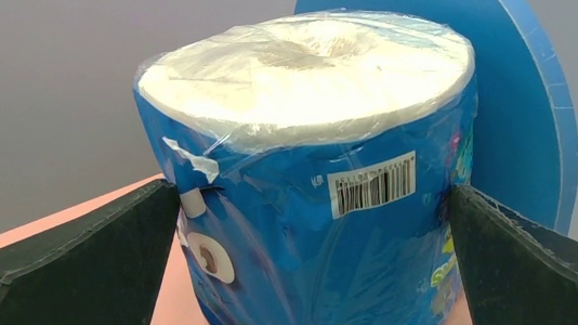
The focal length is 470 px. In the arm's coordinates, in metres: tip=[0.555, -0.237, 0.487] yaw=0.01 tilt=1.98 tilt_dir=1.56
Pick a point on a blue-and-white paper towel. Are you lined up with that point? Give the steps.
Blue-and-white paper towel: at (311, 220)
Going straight down, the gripper lands at: (311, 192)
Gap right in the picture ~ 0.002 m
Gap up in the picture ~ -0.025 m
Picture right, in the arm's axes = (cos(yaw), sin(yaw)) = (cos(0.01), sin(0.01)) = (1.000, 0.010)
Picture up, in the arm's axes = (-sin(yaw), cos(yaw)) = (-0.010, 1.000)
Move = gap right * picture right + gap up * picture up = 0.002 * (1.000, 0.010) + (-0.025) * (-0.010, 1.000) = (0.002, -0.025) m
Target = tip + move = (0.555, -0.237) + (0.002, -0.025) = (0.557, -0.262) m
Length of the move = sqrt(0.002**2 + (-0.025)**2) = 0.025 m
Lined up (within 0.02 m)? 0.025 >= 0.02, so no
